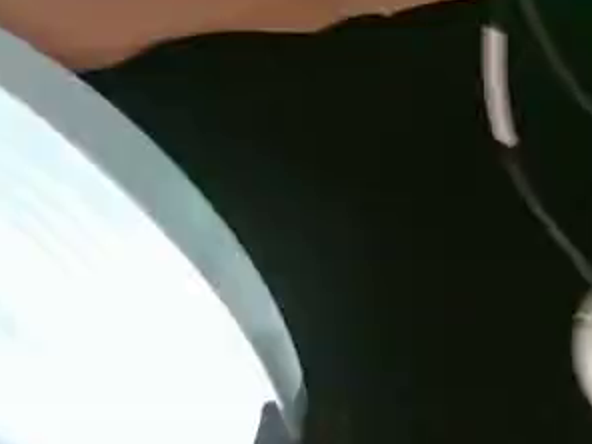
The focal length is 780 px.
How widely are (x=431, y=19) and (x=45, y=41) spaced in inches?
15.04

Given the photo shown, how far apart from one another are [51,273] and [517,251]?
1.754ft

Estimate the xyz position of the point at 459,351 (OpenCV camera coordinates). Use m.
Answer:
(0.139, 0.109, 0.659)

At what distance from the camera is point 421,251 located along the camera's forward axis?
0.682 m

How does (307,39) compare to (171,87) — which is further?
(171,87)

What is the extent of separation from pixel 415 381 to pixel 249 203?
22.9 centimetres

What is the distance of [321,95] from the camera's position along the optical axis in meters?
0.738

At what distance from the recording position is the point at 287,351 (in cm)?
14.2

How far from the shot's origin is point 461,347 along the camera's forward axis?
2.160 ft

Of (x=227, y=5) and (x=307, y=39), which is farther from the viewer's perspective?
(x=307, y=39)

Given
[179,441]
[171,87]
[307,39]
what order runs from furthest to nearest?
[171,87] → [307,39] → [179,441]

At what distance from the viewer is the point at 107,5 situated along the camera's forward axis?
705 millimetres

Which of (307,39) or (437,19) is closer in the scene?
(437,19)

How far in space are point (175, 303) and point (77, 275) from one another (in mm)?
26

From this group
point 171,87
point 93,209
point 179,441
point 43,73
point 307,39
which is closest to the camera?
point 43,73

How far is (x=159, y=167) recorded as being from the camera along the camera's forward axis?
0.130 metres

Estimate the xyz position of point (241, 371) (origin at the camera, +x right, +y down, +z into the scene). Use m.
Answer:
(-0.011, 0.030, 0.159)

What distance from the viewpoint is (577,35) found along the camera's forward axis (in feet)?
2.128

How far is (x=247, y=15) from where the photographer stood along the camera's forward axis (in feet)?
2.371

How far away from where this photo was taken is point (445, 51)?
2.287 feet

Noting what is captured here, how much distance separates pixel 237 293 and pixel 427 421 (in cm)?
56.4

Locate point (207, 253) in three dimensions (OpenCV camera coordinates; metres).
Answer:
(-0.015, 0.005, 0.130)

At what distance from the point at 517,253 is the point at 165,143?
1.209ft
